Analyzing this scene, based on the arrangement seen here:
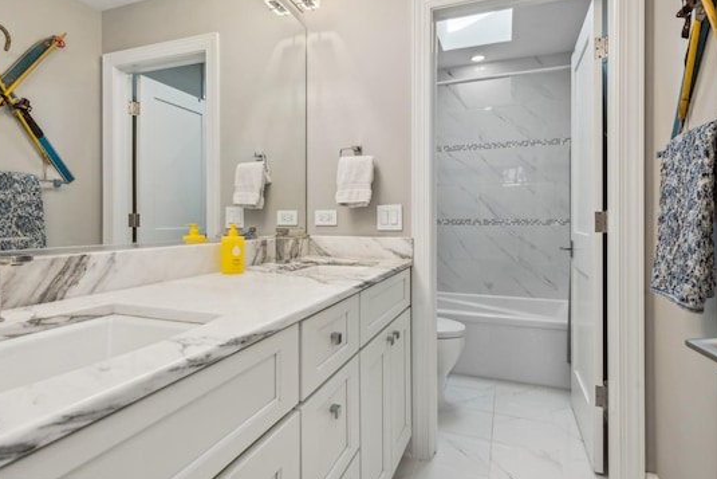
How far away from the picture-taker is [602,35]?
171 centimetres

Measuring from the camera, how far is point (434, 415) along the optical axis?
187 cm

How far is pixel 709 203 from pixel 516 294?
258cm

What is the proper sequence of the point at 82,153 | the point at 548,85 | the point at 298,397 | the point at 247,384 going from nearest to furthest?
the point at 247,384
the point at 298,397
the point at 82,153
the point at 548,85

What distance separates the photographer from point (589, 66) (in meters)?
1.82

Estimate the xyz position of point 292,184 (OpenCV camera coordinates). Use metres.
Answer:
(-0.31, -0.26, 1.99)

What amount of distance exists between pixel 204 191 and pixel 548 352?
2178 millimetres

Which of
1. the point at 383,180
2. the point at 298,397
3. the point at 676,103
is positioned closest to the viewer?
the point at 298,397

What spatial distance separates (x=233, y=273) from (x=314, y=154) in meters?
0.82

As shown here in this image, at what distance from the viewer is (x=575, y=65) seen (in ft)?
7.11

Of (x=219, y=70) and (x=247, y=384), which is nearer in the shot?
(x=247, y=384)

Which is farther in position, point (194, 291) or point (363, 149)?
point (363, 149)

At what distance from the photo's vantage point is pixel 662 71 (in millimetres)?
1515

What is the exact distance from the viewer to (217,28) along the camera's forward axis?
4.94ft

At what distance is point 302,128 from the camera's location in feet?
6.65

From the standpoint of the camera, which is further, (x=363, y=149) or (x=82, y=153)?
(x=363, y=149)

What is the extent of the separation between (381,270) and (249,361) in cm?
86

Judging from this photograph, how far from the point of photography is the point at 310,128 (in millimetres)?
2041

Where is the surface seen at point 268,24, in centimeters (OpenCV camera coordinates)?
(-39, -94, 181)

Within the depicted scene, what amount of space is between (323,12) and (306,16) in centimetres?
9

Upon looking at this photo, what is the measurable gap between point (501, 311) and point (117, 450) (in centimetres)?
296

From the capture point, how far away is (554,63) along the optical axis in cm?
325

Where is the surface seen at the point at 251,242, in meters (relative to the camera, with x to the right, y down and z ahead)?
(-0.43, 0.01, 1.67)
